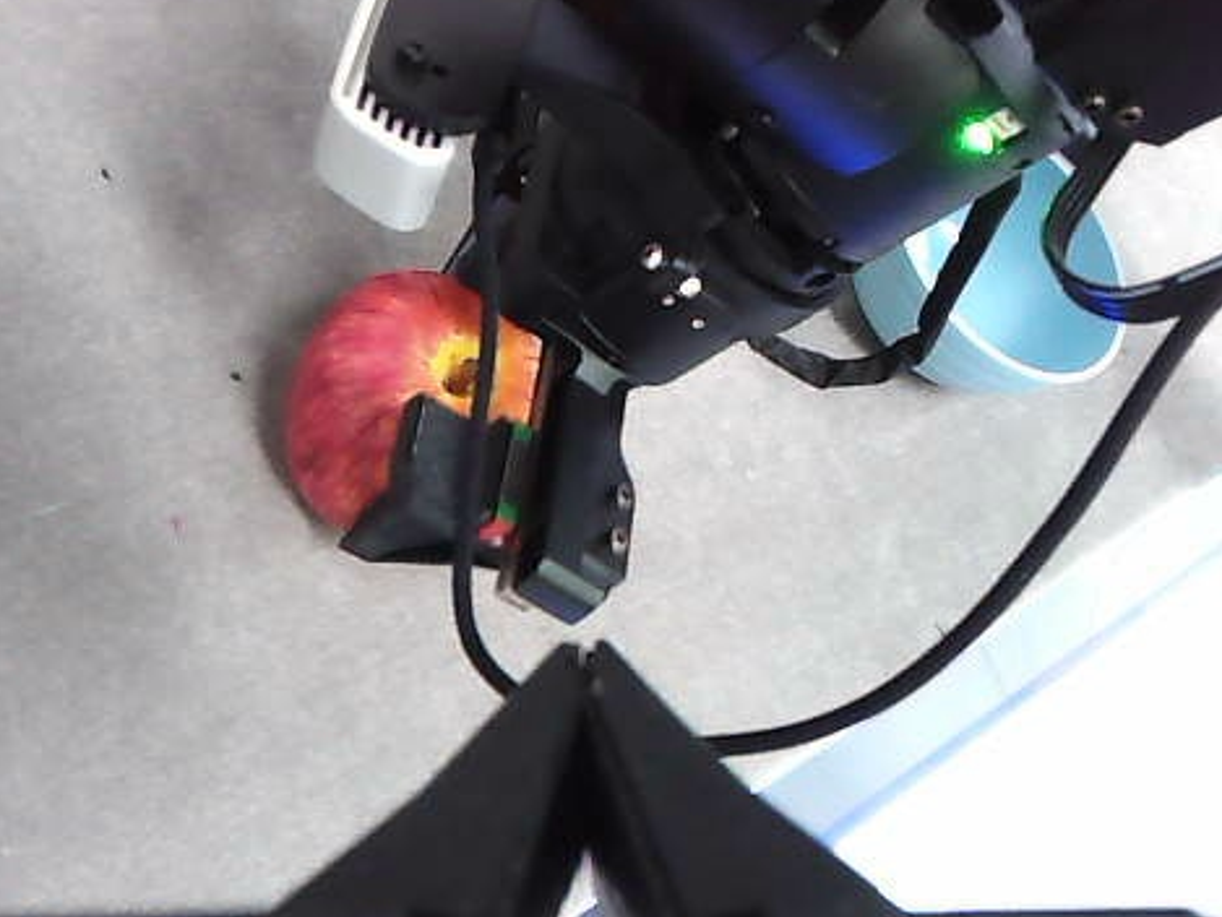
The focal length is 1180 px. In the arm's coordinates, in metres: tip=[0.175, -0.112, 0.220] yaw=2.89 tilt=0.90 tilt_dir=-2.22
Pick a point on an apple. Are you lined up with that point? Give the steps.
Apple: at (394, 397)
Where the gripper would land if lowered vertically: (214, 902)
Offset right in the image ≈ 0.023 m
Offset up in the image ≈ 0.125 m
Image right, in the arm's axes = (cos(yaw), sin(yaw)) = (cos(2.89), sin(2.89)) = (-0.969, 0.249)
Image up, in the arm's axes = (-sin(yaw), cos(yaw)) = (-0.249, -0.969)
Move = offset right · image right + offset up · image up = 0.023 · (-0.969, 0.249) + 0.125 · (-0.249, -0.969) = (-0.053, -0.115) m
Goal = tip + move = (0.175, -0.112) + (-0.053, -0.115) = (0.122, -0.227) m
Distance to move = √((-0.053)² + (-0.115)²) = 0.127 m
Lined up (within 0.02 m)? 0.127 ≥ 0.02, so no
